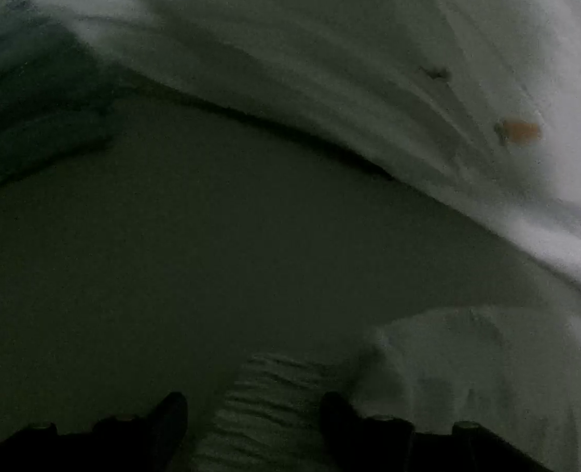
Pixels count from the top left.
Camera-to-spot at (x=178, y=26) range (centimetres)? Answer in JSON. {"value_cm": 36.7}
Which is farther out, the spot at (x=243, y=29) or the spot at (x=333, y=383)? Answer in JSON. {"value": "spot at (x=243, y=29)"}
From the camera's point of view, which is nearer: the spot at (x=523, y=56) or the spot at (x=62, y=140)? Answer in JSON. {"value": "spot at (x=62, y=140)"}
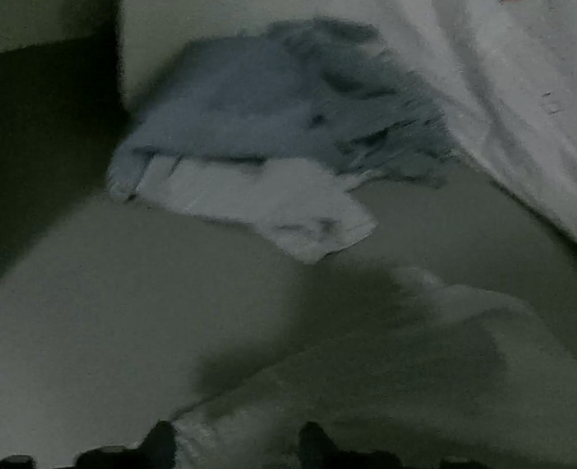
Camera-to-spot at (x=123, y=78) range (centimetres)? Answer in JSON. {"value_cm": 43.3}
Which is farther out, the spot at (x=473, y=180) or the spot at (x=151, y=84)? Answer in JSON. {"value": "spot at (x=473, y=180)"}
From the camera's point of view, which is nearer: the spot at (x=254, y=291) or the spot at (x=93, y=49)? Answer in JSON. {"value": "spot at (x=254, y=291)"}
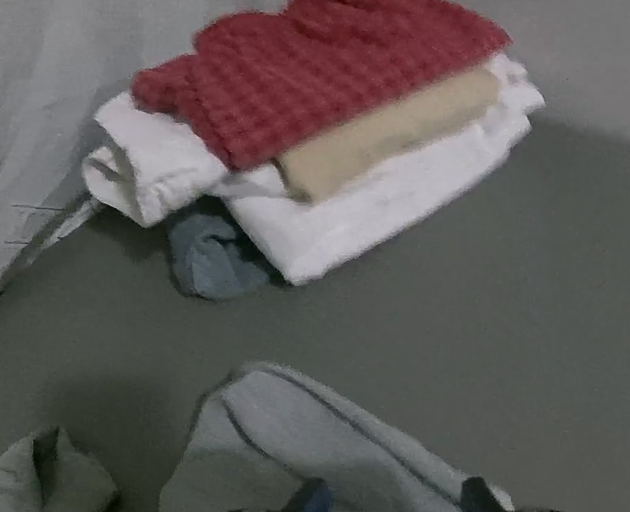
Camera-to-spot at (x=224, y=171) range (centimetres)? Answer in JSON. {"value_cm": 33.6}
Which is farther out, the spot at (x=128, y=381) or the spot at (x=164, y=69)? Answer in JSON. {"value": "spot at (x=164, y=69)"}
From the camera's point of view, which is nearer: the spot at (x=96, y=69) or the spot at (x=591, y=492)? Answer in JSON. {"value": "spot at (x=591, y=492)"}
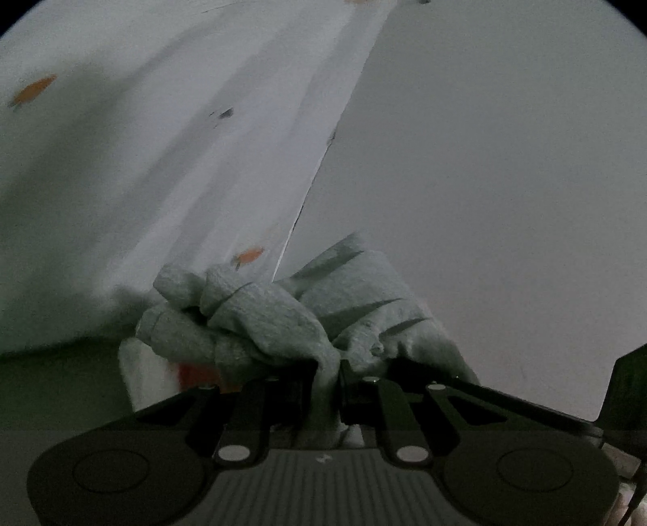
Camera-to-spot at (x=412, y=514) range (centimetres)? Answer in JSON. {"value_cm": 4.2}
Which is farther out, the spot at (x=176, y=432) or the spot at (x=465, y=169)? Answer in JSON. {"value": "spot at (x=465, y=169)"}
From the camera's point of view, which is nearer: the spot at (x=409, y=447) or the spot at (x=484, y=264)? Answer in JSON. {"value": "spot at (x=409, y=447)"}
